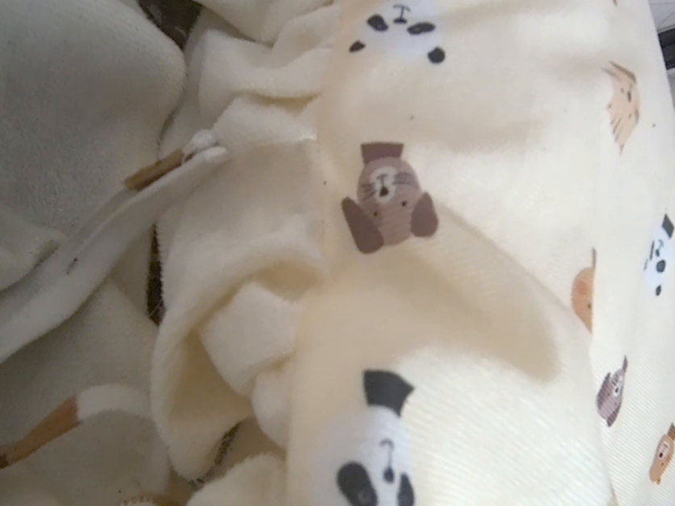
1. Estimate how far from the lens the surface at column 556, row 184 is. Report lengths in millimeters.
~153 mm.
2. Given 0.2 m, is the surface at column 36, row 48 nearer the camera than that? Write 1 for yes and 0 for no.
1
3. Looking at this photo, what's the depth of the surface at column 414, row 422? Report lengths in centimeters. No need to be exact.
~9 cm.
